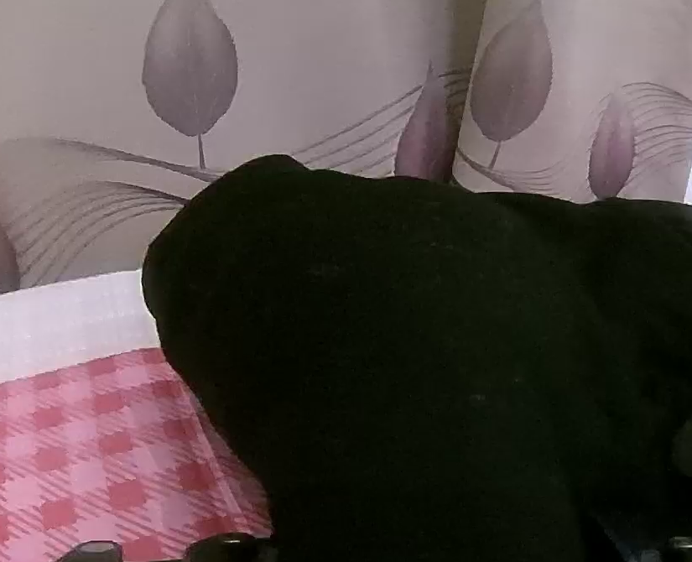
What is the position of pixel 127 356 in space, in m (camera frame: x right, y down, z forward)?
(-0.096, 0.030, 0.256)

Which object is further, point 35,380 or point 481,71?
point 481,71

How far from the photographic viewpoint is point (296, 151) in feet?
1.139

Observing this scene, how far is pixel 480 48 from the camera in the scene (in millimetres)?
332

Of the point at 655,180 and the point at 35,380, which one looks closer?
the point at 35,380

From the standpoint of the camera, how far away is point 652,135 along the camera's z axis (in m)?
0.445

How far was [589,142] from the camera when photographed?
41.9 cm

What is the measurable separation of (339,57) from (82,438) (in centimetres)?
23.4

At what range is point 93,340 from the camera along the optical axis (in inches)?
10.50

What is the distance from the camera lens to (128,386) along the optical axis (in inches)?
9.34

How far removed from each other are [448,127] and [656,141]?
0.203m

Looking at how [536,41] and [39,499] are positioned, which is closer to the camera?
[39,499]

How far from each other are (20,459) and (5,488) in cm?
1.5

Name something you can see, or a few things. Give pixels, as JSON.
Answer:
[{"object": "black garment", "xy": [437, 357]}]

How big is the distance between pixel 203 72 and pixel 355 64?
0.278 feet

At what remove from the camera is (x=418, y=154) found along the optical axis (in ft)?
1.226

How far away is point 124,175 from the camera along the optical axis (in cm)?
31.6

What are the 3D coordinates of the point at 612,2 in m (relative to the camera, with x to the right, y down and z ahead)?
(0.171, -0.198, 0.367)
